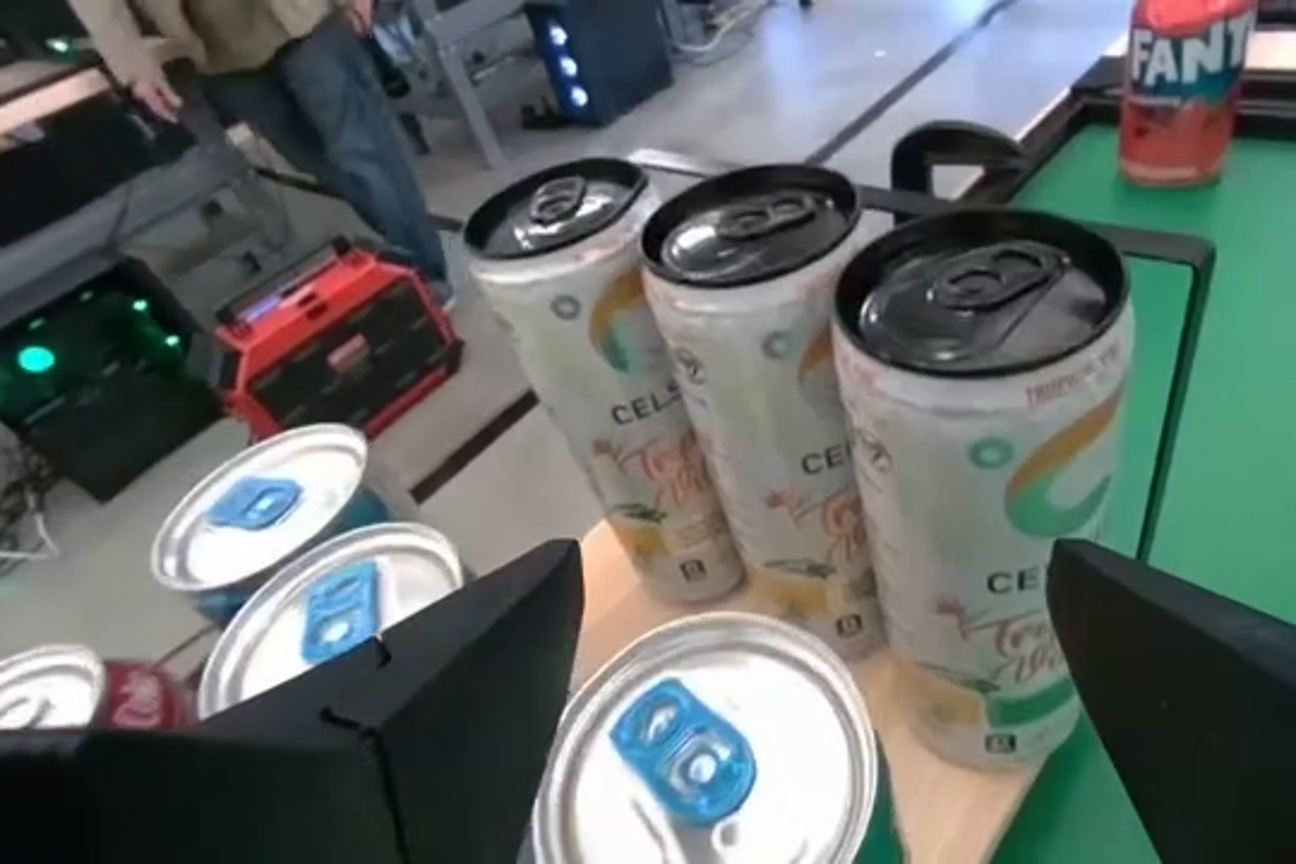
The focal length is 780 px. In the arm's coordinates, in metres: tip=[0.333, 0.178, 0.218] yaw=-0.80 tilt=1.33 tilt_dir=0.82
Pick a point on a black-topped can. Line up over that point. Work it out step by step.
Black-topped can: pixel (750, 241)
Going straight down, the gripper lands at: (833, 672)
Gap right in the image ≈ -0.006 m
Gap up in the image ≈ 0.097 m
Image right, in the arm's axes = (cos(yaw), sin(yaw)) = (cos(-0.80), sin(-0.80)) = (0.697, -0.717)
Image up, in the arm's axes = (-sin(yaw), cos(yaw)) = (0.717, 0.697)
Move = gap right · image right + gap up · image up = -0.006 · (0.697, -0.717) + 0.097 · (0.717, 0.697) = (0.065, 0.072) m
New position = tip + move = (0.333, 0.178) + (0.065, 0.072) = (0.398, 0.250) m
Distance to move = √(0.065² + 0.072²) = 0.097 m
Lined up already (within 0.02 m)? 0.097 ≥ 0.02, so no
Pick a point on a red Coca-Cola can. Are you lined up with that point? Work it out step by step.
Red Coca-Cola can: pixel (51, 687)
Going straight down, the gripper lands at: (833, 672)
Gap right in the image ≈ -0.172 m
Gap up in the image ≈ 0.031 m
Image right, in the arm's axes = (cos(yaw), sin(yaw)) = (cos(-0.80), sin(-0.80)) = (0.697, -0.717)
Image up, in the arm's axes = (-sin(yaw), cos(yaw)) = (0.717, 0.697)
Move = gap right · image right + gap up · image up = -0.172 · (0.697, -0.717) + 0.031 · (0.717, 0.697) = (-0.098, 0.145) m
New position = tip + move = (0.333, 0.178) + (-0.098, 0.145) = (0.235, 0.323) m
Distance to move = √((-0.098)² + 0.145²) = 0.175 m
Lined up (within 0.02 m)? 0.175 ≥ 0.02, so no
